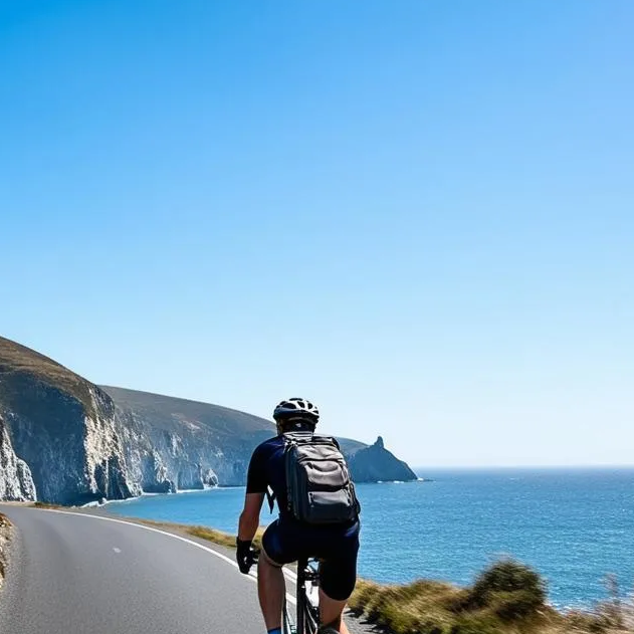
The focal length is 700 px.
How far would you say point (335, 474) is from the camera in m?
4.17

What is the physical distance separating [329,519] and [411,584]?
24.0 feet

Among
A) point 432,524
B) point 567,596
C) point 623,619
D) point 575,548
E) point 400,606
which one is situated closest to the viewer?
point 623,619

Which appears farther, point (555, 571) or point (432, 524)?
point (432, 524)

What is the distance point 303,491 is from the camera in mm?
4049

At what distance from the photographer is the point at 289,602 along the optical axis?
9894 millimetres

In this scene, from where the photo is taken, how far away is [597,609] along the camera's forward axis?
7613mm

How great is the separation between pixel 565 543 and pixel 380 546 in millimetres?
17628

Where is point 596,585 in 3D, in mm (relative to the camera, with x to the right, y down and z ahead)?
(16244, 15681, 40264)

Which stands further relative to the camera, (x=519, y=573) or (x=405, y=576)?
(x=405, y=576)

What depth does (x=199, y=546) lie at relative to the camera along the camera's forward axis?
66.0ft

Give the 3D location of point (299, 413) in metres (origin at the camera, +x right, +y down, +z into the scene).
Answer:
(-0.12, 0.67, 4.73)

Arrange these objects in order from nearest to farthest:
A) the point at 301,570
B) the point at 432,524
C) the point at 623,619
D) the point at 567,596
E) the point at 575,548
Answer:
1. the point at 301,570
2. the point at 623,619
3. the point at 567,596
4. the point at 575,548
5. the point at 432,524

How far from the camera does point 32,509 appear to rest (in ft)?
140

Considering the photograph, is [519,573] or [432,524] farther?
[432,524]

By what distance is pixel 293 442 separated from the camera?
14.2 ft

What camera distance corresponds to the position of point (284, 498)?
13.9ft

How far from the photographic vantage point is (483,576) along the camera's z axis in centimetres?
930

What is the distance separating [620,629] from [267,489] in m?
4.39

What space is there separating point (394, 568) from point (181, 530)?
19.4 m

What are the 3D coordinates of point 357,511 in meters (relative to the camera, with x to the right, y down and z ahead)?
(0.25, 1.21, 4.25)

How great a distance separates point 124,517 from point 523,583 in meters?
30.8

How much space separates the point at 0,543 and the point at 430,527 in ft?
212
